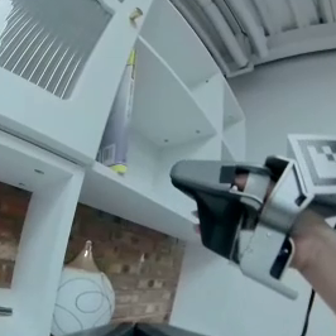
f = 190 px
For my depth test, please say which of the white vase at (85, 299) and the surface at (276, 123) is the farther object.
surface at (276, 123)
Between the surface at (191, 202) and the surface at (158, 126), what's the distance, in cm? Number only.
28.0
Quick one: depth of the surface at (253, 320), in cm? Number only.
68.5
Report the depth value at the surface at (191, 202). I need it in cm. Number only.
59.6
Please tell me the depth of the surface at (249, 292) as seen from the camera. I need it in cm. Number only.
76.8
Can you tell how far the surface at (112, 167) is from the camera, in cm? Number only.
29.8
From the camera's point of view, which is nearer: the surface at (120, 178) or the surface at (158, 126)?
surface at (120, 178)
